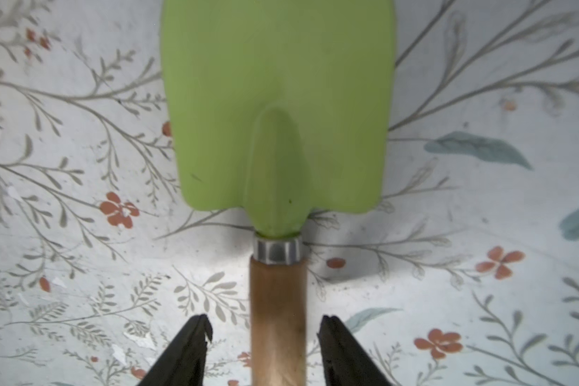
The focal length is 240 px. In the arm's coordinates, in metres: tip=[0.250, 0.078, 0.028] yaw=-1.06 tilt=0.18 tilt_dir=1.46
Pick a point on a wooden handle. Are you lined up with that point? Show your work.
Wooden handle: at (287, 330)
Where the gripper would land: (267, 328)
Error right in the image: about 0.007 m
Error up in the image: about 0.005 m
Image right, in the arm's axes = (cos(yaw), sin(yaw)) = (cos(-1.06), sin(-1.06)) = (0.489, -0.872)
Image up, in the arm's axes = (-sin(yaw), cos(yaw)) = (0.872, 0.489)
Move = error right * image right + error up * image up = 0.007 * (0.489, -0.872) + 0.005 * (0.872, 0.489) = (0.008, -0.004) m
New position = tip + move = (0.250, 0.078) + (0.008, -0.004) = (0.258, 0.074) m
Length of the move = sqrt(0.008^2 + (-0.004)^2) = 0.009 m
Lined up (within 0.02 m)? 0.009 < 0.02, so yes
